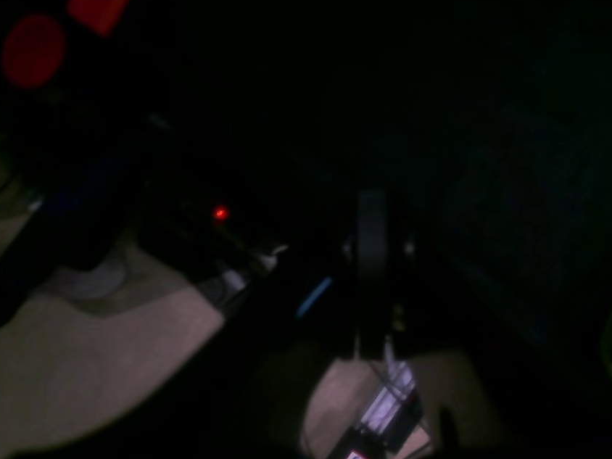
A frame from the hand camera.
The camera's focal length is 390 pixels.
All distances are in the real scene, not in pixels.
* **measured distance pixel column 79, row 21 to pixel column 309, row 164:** 8.4 cm
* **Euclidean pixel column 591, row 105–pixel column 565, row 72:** 1.7 cm
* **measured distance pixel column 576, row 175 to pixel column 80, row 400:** 99.2 cm
